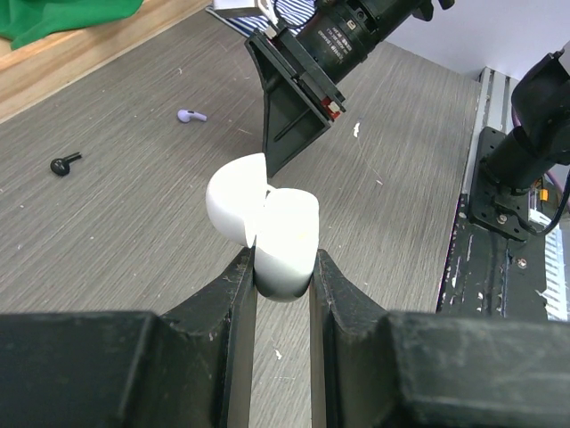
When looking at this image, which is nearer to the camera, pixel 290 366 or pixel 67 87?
pixel 290 366

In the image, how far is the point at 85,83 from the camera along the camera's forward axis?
1.348 ft

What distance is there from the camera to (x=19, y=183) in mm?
317

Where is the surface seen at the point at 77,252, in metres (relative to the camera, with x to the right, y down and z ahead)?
(-0.174, 0.031, 0.290)

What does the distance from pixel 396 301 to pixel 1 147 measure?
0.408 metres

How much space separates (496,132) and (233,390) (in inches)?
22.25

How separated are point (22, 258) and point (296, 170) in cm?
26.8

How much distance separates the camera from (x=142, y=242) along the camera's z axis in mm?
308

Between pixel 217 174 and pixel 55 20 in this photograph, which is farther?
pixel 55 20

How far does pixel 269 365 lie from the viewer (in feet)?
0.885

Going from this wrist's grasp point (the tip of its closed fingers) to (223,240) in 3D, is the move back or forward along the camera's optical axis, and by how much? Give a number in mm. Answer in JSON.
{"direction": "forward", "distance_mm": 176}

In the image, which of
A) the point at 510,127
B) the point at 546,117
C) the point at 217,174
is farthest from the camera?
the point at 510,127

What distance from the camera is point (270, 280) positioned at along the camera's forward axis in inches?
4.36

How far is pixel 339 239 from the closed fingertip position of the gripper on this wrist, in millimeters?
212

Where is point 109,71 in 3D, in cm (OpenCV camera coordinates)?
(-22.0, -17.9, 43.2)

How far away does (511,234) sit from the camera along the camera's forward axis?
39.6 centimetres

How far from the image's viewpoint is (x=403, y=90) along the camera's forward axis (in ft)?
1.797

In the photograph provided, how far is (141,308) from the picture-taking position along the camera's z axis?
10.82 inches

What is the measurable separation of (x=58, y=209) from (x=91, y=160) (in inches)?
2.46

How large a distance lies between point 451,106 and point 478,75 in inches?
7.55

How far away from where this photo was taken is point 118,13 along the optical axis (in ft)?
1.288

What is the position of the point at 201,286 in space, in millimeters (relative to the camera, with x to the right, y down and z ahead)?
(-71, 60, 295)

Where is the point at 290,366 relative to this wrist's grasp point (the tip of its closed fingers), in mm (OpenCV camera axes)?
(7, 102, 123)

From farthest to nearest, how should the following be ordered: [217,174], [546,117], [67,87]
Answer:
[67,87]
[546,117]
[217,174]

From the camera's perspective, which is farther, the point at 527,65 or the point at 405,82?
the point at 527,65

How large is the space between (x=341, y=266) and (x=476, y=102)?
42.6 cm

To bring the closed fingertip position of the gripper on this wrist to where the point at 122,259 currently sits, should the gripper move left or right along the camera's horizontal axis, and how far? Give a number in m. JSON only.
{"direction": "left", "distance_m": 0.136}
